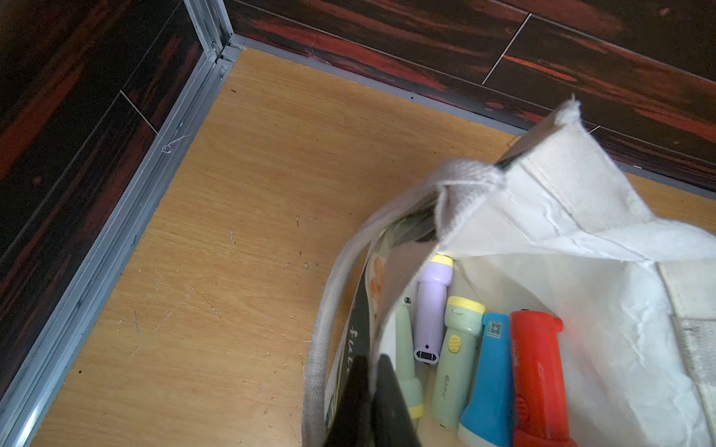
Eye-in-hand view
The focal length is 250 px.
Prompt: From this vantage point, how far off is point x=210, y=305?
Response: Approximately 11.6 inches.

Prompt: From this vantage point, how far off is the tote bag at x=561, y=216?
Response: Approximately 5.0 inches.

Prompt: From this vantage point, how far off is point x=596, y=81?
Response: Approximately 14.7 inches.

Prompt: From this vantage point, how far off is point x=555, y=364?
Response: Approximately 7.8 inches.

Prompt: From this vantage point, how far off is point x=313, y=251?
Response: Approximately 13.1 inches.

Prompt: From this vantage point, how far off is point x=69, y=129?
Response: Approximately 10.8 inches.

